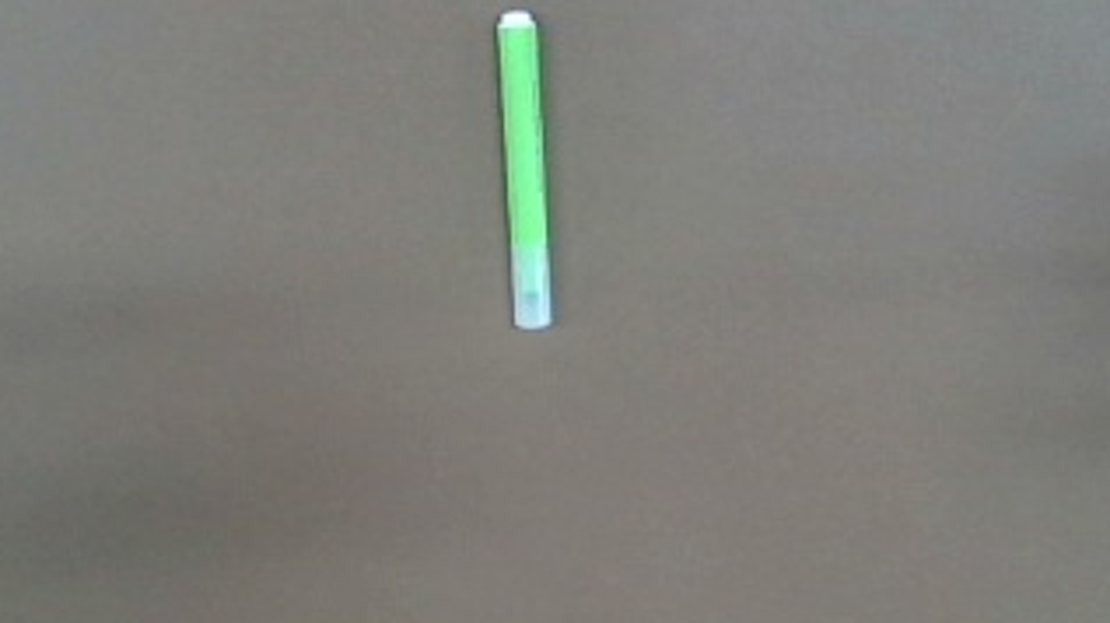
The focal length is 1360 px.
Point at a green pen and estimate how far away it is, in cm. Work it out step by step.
Pixel: (519, 29)
Edge pixels: (516, 11), (533, 326)
Apparent span = √((533 − 516)² + (326 − 11)²) = 315 px
True span ≈ 13.3 cm
Depth = focal length × true span ÷ apparent span = 1360 × 13.3 ÷ 315 = 57.4 cm
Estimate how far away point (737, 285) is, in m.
0.581
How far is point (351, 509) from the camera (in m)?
0.599
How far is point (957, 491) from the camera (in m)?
0.592
